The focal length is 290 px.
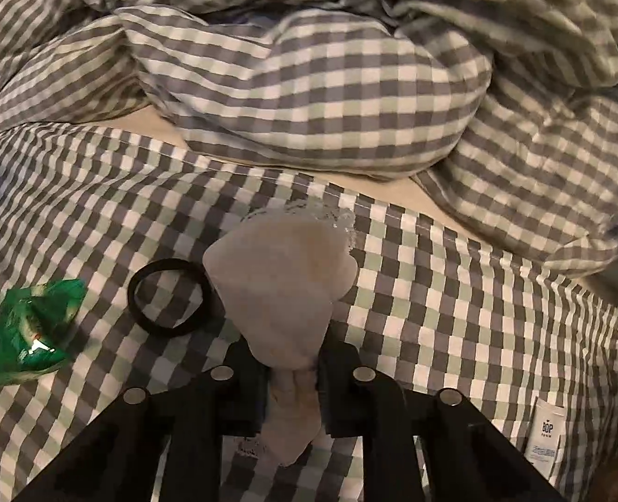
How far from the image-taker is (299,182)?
16.5 cm

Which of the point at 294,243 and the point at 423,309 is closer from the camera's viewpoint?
the point at 294,243

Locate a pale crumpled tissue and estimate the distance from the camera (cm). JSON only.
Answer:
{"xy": [278, 276], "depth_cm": 8.0}

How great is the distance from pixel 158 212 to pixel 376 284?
4.89 inches

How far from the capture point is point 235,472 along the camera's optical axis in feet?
0.296

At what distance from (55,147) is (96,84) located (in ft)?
0.201

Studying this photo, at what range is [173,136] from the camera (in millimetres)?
189

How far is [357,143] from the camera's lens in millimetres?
151

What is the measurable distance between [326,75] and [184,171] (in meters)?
0.104

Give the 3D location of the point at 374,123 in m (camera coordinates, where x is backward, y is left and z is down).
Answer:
(-0.144, -0.037, -0.070)

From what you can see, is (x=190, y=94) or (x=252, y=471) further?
(x=190, y=94)

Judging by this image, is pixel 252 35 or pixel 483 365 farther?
pixel 252 35

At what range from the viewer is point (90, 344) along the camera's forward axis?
10.2 cm

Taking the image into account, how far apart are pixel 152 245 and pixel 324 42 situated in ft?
0.489

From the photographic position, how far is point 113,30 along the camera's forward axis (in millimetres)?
127

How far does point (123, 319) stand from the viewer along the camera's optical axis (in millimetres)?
113

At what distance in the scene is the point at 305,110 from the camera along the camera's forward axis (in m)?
0.149

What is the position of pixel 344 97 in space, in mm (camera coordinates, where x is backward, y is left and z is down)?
(-142, -21, -84)
